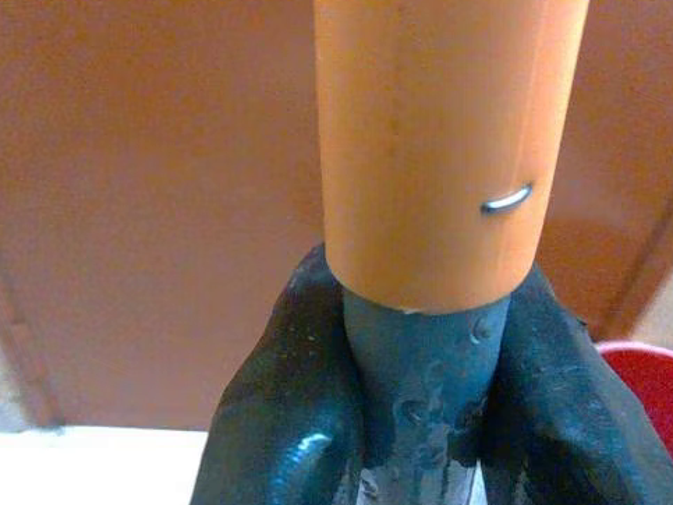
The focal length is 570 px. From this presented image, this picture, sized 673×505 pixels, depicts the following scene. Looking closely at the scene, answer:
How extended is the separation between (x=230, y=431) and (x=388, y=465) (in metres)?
0.03

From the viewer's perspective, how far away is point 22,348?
789 millimetres

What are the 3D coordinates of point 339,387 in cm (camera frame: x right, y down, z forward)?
(0.0, 1.5, 6.4)

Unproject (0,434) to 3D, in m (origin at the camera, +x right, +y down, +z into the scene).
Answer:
(-0.510, 0.277, 0.883)

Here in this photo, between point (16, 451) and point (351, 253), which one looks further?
point (16, 451)

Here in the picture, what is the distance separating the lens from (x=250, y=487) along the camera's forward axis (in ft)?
0.18

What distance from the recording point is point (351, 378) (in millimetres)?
67

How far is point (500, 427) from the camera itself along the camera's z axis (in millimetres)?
67

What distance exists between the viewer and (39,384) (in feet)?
2.77

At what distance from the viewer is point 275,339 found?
71mm

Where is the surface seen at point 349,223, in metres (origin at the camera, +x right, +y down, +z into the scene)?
(0.001, -0.003, 0.060)

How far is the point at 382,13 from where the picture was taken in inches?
2.16

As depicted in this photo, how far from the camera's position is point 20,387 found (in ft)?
2.77

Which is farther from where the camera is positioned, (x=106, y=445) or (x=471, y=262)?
(x=106, y=445)

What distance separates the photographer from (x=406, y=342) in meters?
0.06

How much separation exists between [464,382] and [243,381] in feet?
0.09

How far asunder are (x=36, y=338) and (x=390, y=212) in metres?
0.84

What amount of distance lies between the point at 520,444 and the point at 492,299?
17 millimetres

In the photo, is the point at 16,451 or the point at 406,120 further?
the point at 16,451
